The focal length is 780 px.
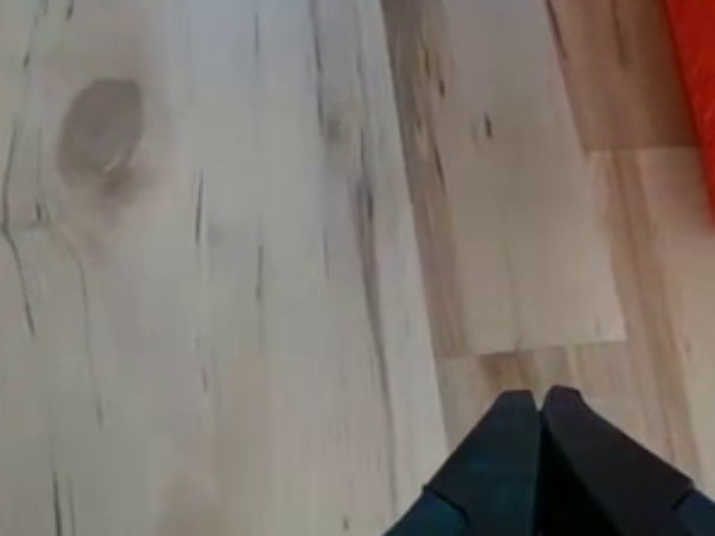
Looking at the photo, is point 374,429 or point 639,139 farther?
point 639,139

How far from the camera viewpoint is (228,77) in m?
0.19

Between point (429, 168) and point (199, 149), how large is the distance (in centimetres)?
5.1

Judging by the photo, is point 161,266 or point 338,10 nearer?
point 161,266

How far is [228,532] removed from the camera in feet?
0.48

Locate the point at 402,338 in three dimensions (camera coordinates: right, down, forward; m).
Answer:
(0.010, 0.015, 0.163)

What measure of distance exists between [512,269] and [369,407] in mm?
45

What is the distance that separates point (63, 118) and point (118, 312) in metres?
0.05

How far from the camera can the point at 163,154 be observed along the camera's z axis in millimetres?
179

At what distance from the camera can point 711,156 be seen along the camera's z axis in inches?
7.12

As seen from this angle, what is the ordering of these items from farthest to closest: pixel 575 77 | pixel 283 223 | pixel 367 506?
pixel 575 77, pixel 283 223, pixel 367 506

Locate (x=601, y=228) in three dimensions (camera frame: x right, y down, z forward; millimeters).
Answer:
(58, -9, 177)

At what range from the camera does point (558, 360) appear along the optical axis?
163mm

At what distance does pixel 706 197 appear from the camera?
18.3 centimetres

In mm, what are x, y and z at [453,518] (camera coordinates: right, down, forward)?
(8, 22, 66)

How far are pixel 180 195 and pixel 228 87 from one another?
3.0cm

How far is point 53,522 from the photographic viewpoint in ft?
0.47

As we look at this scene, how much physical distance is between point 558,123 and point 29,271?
123 millimetres

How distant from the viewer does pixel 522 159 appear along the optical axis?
0.604 ft

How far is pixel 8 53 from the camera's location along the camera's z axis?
18.7 centimetres

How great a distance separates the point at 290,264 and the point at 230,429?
37 mm

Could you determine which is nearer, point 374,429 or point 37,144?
point 374,429

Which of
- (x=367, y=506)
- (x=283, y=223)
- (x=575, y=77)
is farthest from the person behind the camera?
(x=575, y=77)
